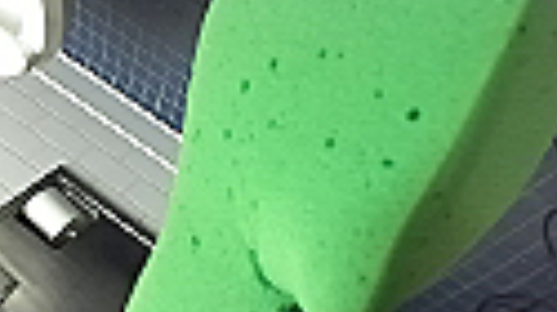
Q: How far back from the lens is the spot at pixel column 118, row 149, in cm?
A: Close to 103.4 cm.
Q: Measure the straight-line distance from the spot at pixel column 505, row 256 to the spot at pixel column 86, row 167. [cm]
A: About 98.1 cm apart.
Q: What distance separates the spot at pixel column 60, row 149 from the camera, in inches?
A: It's roughly 38.5 in from the lens.
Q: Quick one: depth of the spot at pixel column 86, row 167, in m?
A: I'd say 0.972 m.
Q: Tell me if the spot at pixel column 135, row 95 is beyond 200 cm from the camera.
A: No
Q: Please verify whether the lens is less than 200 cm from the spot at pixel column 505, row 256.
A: Yes
